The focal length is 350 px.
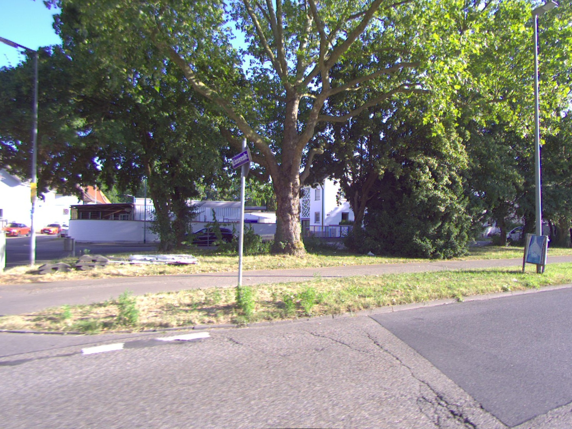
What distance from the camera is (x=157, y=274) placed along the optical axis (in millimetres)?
10292

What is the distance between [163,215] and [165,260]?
17.5 ft

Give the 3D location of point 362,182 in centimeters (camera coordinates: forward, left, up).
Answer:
(2035, -449, 179)

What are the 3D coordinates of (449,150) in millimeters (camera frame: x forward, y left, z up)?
(16806, -7998, 2999)

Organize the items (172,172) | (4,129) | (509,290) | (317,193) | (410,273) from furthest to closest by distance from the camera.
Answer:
1. (317,193)
2. (172,172)
3. (4,129)
4. (410,273)
5. (509,290)

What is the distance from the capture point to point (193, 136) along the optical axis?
13.5 metres

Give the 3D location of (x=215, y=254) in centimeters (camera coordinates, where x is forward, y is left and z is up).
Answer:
(1506, 299, -161)

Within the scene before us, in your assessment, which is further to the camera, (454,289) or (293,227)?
(293,227)

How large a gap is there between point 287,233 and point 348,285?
302 inches

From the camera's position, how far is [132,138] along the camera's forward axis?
13.9 m

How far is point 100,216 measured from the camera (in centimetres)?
3314

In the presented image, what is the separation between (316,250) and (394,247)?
162 inches

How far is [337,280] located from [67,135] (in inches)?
381

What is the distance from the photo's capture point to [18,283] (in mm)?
8871

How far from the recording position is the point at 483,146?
860 inches

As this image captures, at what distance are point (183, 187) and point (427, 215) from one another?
13115mm

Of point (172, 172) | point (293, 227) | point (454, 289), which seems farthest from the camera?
point (172, 172)

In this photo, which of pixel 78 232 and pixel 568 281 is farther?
pixel 78 232

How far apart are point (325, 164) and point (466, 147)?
344 inches

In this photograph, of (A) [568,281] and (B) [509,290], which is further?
(A) [568,281]

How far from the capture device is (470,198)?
1936 centimetres

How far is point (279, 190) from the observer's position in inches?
611

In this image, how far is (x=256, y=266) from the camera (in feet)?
40.8
